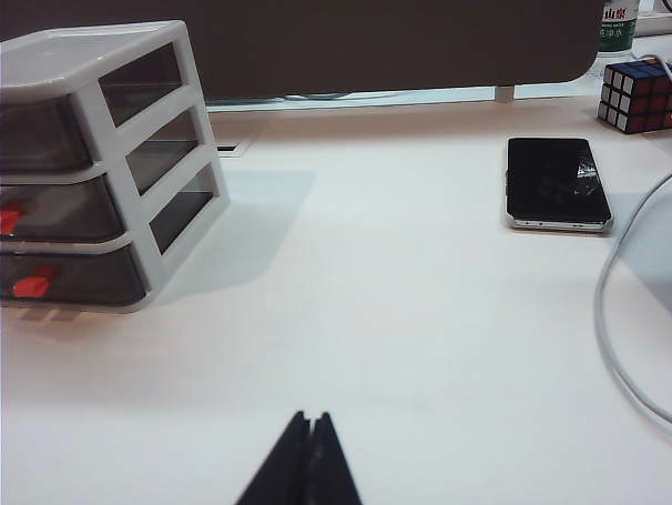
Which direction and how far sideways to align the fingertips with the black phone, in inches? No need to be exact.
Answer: Something like 7 in to the right.
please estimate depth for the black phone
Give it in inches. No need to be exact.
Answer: The depth is 17 in.
